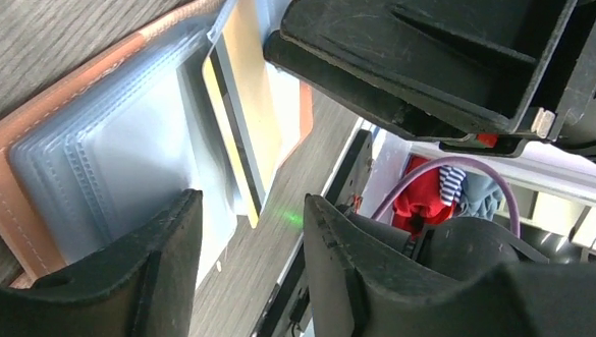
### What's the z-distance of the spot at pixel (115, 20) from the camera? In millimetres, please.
It's 111 mm away.

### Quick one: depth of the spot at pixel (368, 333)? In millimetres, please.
It's 63 mm away.

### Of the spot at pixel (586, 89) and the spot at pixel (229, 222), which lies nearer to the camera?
The spot at pixel (586, 89) is closer to the camera.

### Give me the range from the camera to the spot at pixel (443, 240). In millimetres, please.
I'd estimate 319 mm.

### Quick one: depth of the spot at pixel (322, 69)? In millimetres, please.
I'd estimate 183 mm.

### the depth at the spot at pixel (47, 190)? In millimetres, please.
It's about 95 mm away.

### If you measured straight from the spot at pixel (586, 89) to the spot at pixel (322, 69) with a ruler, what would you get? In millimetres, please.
91 mm

